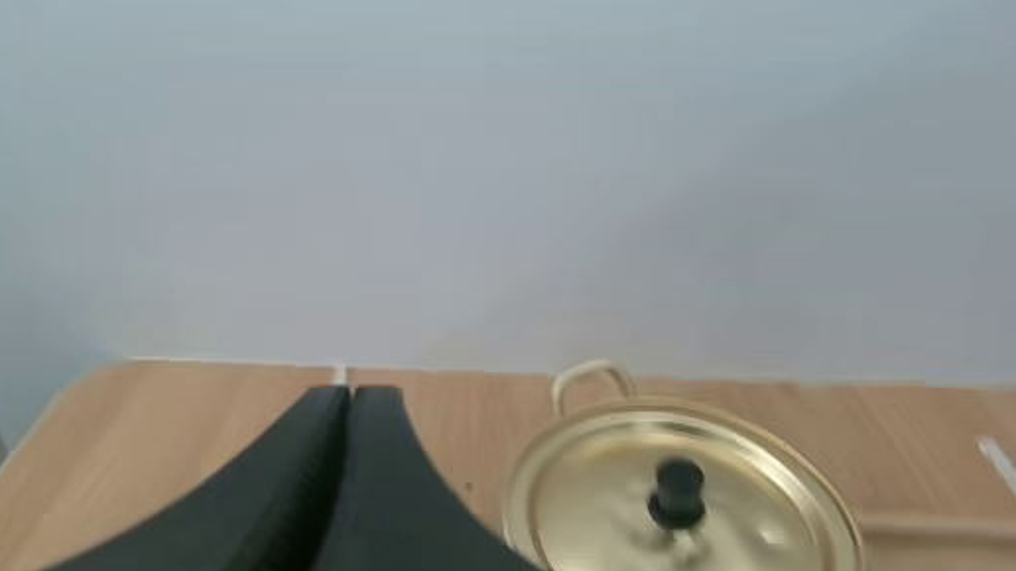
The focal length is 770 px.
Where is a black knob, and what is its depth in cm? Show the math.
Pixel: (678, 507)
Edges: (676, 457), (676, 528)
Size in pixels = 528 - 457 = 71 px
Actual size ~ 3.2 cm
Depth = focal length * actual size / size in pixels = 770 * 3.2 / 71 = 34.7 cm
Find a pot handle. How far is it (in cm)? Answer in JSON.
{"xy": [599, 367], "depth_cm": 56.2}
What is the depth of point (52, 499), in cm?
49.5
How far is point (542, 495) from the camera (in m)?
0.38
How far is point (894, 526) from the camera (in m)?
0.41
